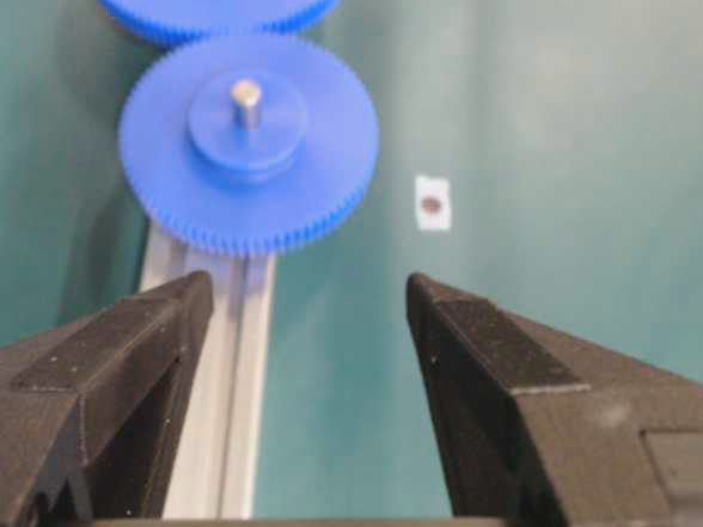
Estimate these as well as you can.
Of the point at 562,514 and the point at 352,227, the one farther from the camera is the point at 352,227.
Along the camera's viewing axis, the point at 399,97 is 44.5 centimeters out.
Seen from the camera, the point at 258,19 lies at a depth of 39.5 centimeters.
